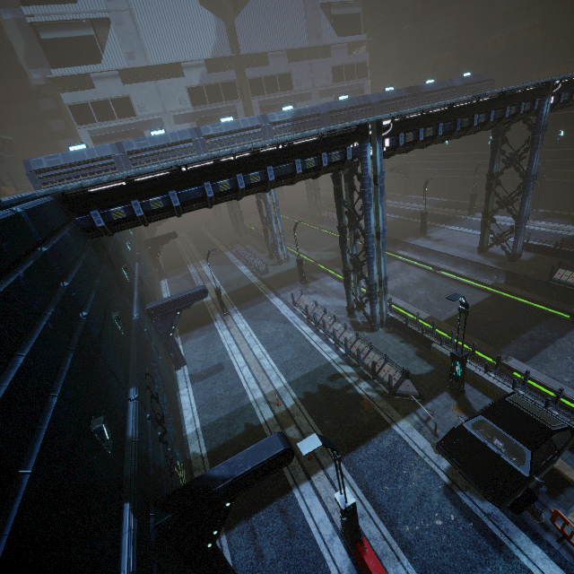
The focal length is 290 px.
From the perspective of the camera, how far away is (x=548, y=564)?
27.2ft

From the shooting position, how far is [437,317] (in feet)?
67.0

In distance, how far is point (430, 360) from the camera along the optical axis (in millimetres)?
15719

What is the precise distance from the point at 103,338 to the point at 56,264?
2786 mm

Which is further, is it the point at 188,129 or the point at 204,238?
the point at 204,238

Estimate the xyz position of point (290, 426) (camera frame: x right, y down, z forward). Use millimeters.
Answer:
(151, 6701, 13789)

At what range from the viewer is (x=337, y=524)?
33.0 ft

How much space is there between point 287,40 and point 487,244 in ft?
148

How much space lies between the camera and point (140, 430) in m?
8.18

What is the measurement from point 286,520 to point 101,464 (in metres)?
7.66

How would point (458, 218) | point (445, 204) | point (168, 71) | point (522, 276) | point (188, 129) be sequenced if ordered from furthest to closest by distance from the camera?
point (168, 71) > point (445, 204) > point (458, 218) > point (188, 129) > point (522, 276)

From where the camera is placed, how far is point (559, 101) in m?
18.2

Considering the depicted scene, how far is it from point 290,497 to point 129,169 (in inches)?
929

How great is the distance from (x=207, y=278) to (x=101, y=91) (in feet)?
101

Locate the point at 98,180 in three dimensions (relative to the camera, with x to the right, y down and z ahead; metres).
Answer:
(-6.02, -3.39, 9.16)

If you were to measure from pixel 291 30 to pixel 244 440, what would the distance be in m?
58.0

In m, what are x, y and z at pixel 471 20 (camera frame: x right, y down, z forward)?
(27.57, -39.92, 42.94)

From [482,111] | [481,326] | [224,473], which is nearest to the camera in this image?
[224,473]

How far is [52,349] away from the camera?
538 cm

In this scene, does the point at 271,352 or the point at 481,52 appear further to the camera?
the point at 481,52

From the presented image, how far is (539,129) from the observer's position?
18375 mm

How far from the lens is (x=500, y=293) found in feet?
68.9

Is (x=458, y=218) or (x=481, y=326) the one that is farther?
(x=458, y=218)
